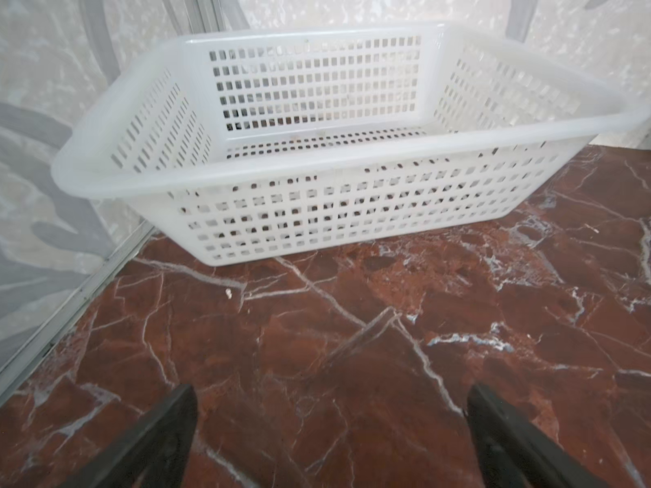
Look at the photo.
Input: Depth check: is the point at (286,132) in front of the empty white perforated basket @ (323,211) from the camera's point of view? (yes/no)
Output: no
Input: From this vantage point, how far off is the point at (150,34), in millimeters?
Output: 315 mm
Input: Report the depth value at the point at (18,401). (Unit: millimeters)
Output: 169 mm
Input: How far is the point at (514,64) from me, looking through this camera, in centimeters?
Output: 24.3 cm
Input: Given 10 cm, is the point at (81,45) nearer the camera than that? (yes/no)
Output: no
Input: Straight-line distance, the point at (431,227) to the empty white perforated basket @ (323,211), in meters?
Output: 0.108 m
